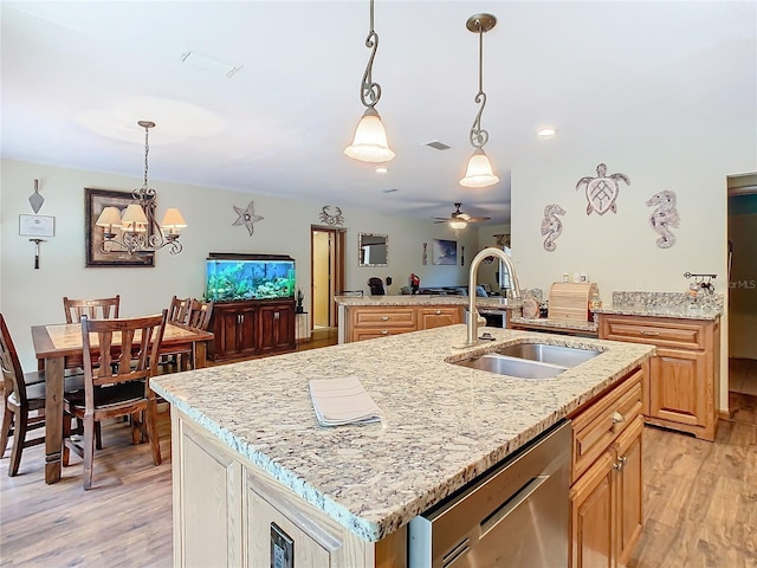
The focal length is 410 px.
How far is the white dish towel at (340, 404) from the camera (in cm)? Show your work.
Edge pixels: (312, 405), (377, 405)
Physical size ≈ 16.9 cm
Size in pixels = 377 − 312 = 65 px
Depth = focal length × physical size ÷ size in pixels = 410 × 16.9 ÷ 65 = 106.6 cm
